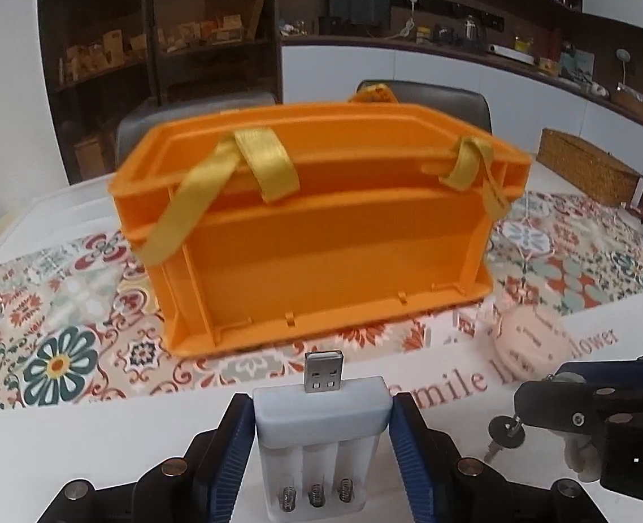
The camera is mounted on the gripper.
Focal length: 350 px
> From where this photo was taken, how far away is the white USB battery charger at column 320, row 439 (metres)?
0.104
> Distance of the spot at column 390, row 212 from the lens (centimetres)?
23.0
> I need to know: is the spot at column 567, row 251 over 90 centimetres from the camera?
No.
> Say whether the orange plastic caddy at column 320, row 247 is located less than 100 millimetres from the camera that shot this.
No.
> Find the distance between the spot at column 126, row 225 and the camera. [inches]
6.9
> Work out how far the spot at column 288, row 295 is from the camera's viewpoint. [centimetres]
25.3
